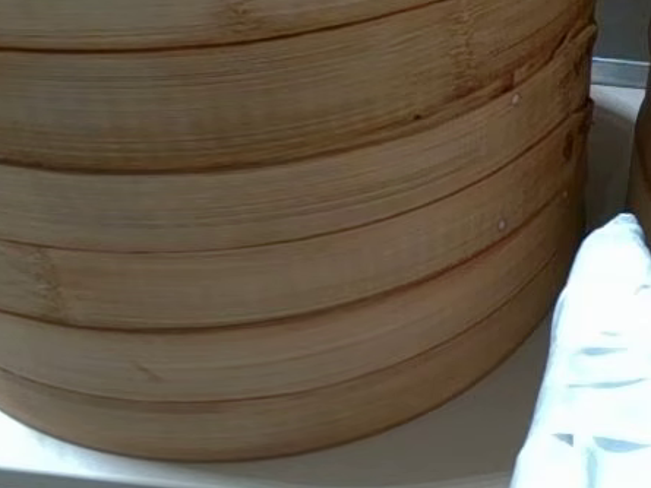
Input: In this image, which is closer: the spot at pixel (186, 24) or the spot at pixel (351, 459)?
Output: the spot at pixel (186, 24)
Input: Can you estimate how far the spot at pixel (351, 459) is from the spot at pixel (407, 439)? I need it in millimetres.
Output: 21 mm
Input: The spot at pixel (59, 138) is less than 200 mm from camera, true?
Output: no
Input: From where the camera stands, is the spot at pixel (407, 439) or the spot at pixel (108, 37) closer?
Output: the spot at pixel (108, 37)
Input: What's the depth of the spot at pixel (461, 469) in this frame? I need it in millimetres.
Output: 330 mm
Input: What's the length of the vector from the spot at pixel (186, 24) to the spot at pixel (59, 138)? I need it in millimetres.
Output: 45 mm
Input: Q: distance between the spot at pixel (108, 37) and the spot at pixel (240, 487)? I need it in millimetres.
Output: 170 mm
